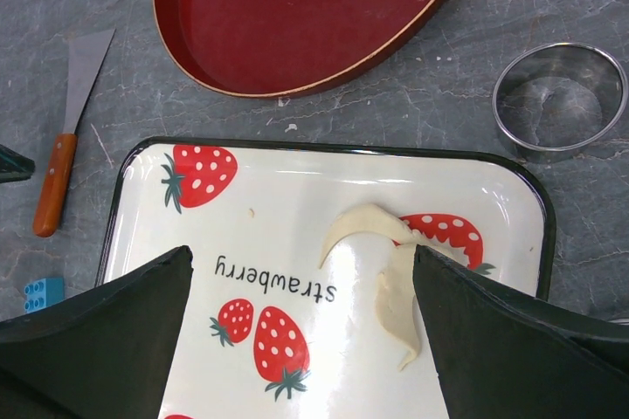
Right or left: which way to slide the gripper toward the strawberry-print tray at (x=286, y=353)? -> left
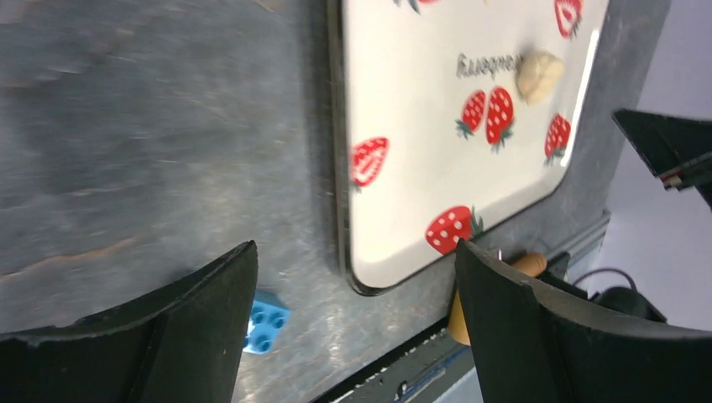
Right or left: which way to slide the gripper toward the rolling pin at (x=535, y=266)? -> right
